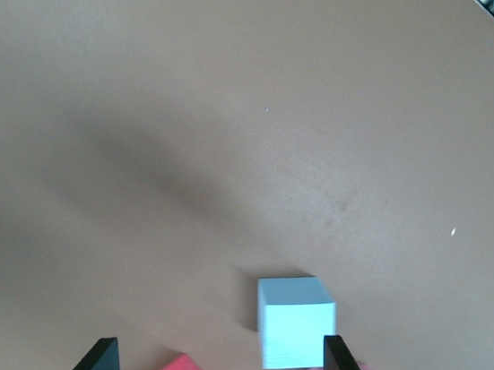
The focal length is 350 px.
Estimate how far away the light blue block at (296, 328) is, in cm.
31.5
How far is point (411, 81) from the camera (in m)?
0.312
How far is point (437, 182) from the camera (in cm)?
32.9
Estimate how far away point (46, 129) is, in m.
0.313
